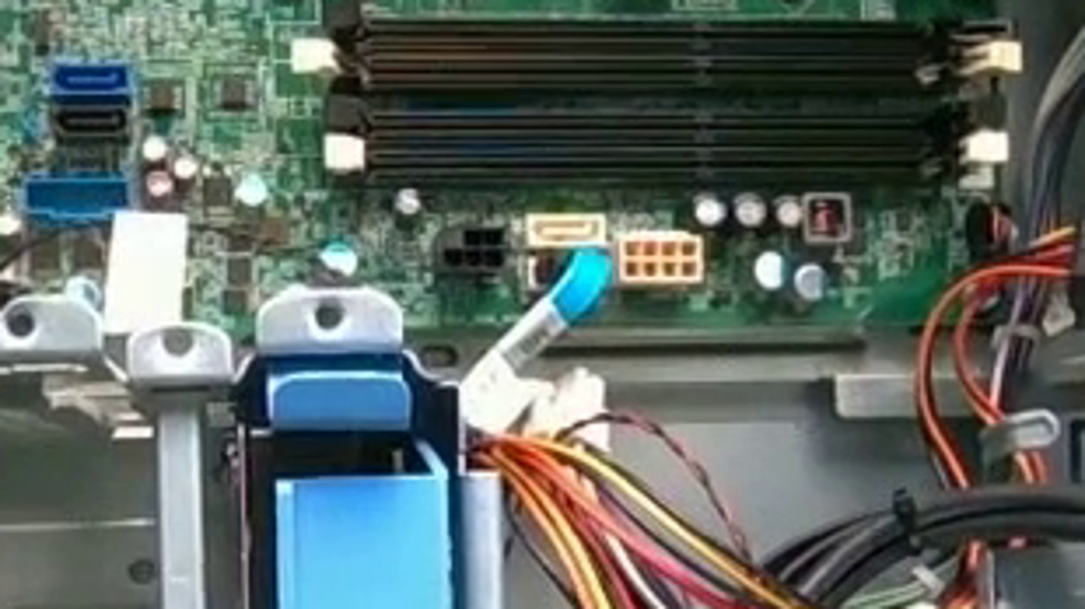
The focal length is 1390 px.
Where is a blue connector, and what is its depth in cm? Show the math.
Location: (54, 201)
Edge pixels: (22, 201), (127, 201)
Span in pixels = 127 - 22 = 105 px
Physical span ≈ 2.3 cm
Depth = focal length * physical span / span in pixels = 1390 * 2.3 / 105 = 30.4 cm
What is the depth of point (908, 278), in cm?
32.1
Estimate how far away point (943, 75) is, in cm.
30.9
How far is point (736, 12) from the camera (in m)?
0.316
